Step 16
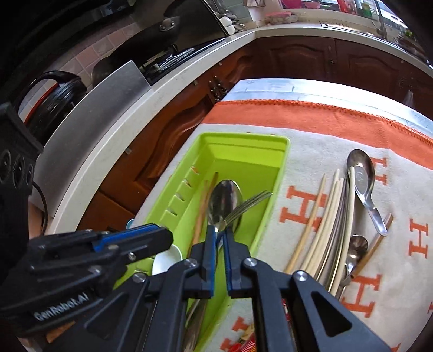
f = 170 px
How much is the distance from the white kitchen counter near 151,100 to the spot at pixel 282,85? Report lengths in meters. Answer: Around 0.28 m
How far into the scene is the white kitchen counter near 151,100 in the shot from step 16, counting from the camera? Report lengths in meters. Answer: Around 0.27 m
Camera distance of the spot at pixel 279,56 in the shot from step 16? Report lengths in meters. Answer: Around 0.54 m
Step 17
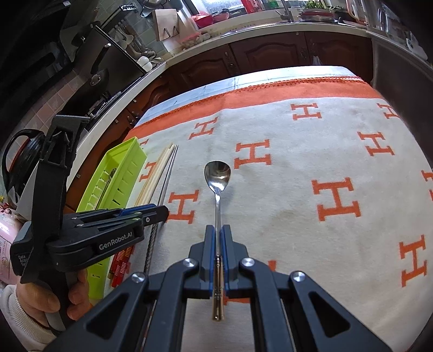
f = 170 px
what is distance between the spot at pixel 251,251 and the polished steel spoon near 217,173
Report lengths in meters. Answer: Around 0.08 m
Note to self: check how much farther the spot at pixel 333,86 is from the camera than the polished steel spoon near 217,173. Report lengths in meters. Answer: Around 0.06 m
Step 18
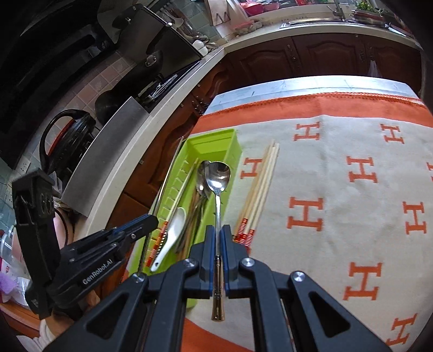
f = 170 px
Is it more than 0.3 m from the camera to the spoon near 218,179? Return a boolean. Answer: False
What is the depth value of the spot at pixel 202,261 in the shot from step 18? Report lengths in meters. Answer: Around 0.08 m
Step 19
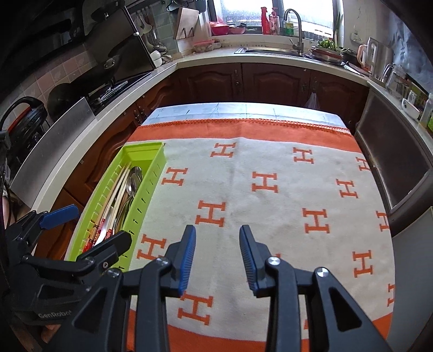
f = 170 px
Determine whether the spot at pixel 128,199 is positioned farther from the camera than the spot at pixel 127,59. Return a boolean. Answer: False
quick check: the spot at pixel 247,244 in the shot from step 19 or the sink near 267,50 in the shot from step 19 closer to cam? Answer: The spot at pixel 247,244 in the shot from step 19
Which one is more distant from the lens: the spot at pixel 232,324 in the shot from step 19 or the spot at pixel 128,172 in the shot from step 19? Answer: The spot at pixel 128,172 in the shot from step 19
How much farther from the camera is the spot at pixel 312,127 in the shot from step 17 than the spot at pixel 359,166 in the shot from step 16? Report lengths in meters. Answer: 0.05 m
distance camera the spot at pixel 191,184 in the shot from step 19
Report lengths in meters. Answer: Around 0.31 m
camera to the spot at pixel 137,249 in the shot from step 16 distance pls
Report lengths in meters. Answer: Around 0.09 m
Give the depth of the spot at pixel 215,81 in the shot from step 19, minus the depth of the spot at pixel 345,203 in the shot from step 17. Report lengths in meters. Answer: 0.65 m
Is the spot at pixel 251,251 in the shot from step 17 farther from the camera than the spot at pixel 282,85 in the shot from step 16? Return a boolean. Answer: False
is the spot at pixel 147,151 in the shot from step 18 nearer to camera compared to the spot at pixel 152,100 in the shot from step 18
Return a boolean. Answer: True
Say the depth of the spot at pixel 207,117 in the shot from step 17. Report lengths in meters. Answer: Around 0.29 m
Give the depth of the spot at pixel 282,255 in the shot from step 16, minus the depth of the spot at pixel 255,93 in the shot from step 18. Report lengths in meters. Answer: -0.27 m
